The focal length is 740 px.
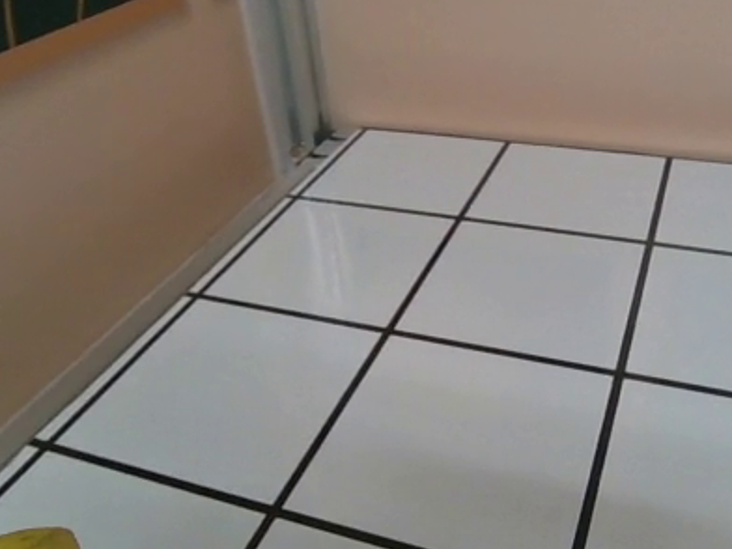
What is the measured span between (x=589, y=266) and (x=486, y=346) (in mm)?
77

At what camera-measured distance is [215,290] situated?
0.370m

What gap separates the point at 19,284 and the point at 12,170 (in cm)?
5.2

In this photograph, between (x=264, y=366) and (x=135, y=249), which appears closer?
(x=264, y=366)

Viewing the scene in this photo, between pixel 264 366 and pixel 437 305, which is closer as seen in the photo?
pixel 264 366

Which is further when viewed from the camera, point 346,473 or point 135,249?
point 135,249

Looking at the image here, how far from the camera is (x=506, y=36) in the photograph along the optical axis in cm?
47.4

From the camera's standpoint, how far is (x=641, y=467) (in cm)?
24.6

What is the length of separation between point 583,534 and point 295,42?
1.285 feet

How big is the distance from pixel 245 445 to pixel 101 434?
0.059 metres

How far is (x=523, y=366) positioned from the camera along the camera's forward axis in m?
0.296

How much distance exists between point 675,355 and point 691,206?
0.127 m

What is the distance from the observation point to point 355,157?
0.478m

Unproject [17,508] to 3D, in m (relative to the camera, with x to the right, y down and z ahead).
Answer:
(-0.122, 0.083, 0.268)

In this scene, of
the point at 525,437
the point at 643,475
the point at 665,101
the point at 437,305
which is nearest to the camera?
the point at 643,475

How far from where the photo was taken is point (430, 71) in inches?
20.01

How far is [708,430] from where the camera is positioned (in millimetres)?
255

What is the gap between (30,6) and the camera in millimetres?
359

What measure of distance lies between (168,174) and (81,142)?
0.064m

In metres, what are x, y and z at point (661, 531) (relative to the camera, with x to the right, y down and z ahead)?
(0.094, 0.082, 0.223)

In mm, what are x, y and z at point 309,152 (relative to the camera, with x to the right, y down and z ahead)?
(-39, -87, 537)

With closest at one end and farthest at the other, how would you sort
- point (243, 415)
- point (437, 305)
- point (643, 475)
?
1. point (643, 475)
2. point (243, 415)
3. point (437, 305)

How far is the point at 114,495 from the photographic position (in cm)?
26.7
